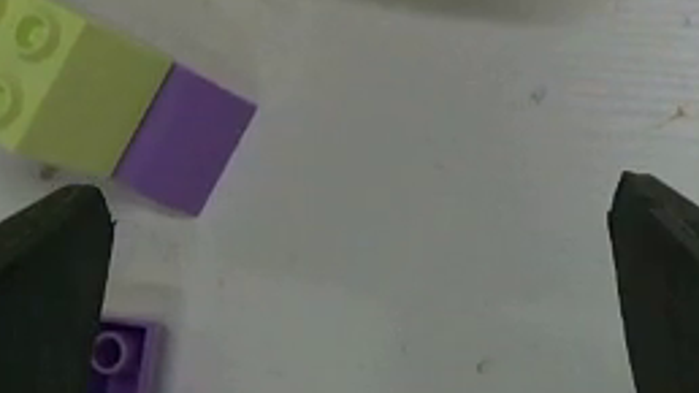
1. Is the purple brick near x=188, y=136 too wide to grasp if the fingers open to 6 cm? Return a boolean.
false
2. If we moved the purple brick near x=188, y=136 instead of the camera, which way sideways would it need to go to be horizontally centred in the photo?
right
